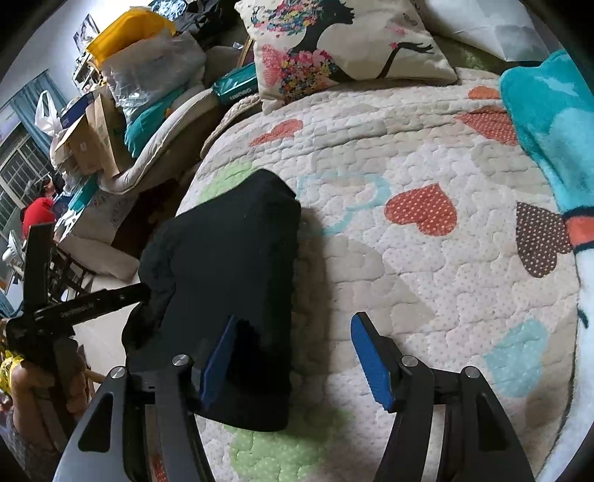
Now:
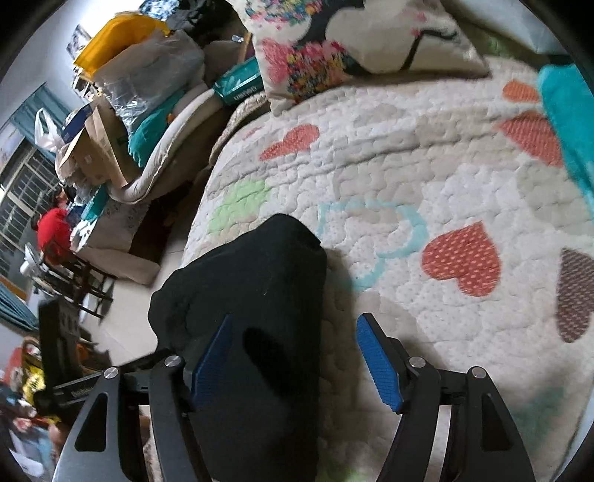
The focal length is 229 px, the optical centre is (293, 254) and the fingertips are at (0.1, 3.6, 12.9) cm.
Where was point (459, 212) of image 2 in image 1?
[418, 177]
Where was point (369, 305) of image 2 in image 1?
[339, 245]
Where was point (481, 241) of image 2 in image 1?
[438, 196]
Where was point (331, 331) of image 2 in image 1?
[305, 270]
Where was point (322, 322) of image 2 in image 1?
[295, 260]
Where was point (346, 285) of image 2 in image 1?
[318, 233]
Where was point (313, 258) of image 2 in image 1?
[290, 203]
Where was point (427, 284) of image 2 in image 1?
[390, 228]
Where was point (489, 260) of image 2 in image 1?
[445, 209]
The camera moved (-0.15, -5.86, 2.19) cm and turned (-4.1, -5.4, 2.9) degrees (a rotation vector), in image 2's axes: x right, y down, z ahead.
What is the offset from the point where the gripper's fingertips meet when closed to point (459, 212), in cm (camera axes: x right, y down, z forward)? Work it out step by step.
Same point in image 1: (418, 177)
Lens distortion: too large to triangulate
Depth ≈ 14.4 cm
Right of the camera ≈ 13.1 cm
Down from the camera ≈ -3.4 cm
Offset = (right, down, depth) - fingertips = (13.1, -3.4, 14.4) - (0.1, 3.6, 12.9) = (13.0, -7.0, 1.5) cm
Between the fingers? no
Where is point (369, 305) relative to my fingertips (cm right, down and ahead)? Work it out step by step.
Same point in image 1: (339, 245)
Lens distortion: small
Without the rotation = (339, 245) rotated by (4.1, 5.4, -2.9) degrees = (361, 225)
Shift in y = 225 - 305 = -80 px
Pixels from centre = 225 - 254 = -29 px
Depth = (focal length * move down - pixels from centre * move ahead) / shift = (229 * (-5.86) - (-29) * 2.19) / (-80) = (-1341.94 - (-63.51)) / (-80) = -1278.43 / (-80) = 16.0 cm
Right of the camera ≈ 5.6 cm
Down from the camera ≈ 3.7 cm
Offset = (right, down, depth) - fingertips = (5.6, 3.7, 16.0) - (0.1, 3.6, 12.9) = (5.5, 0.1, 3.1) cm
Between the fingers? no
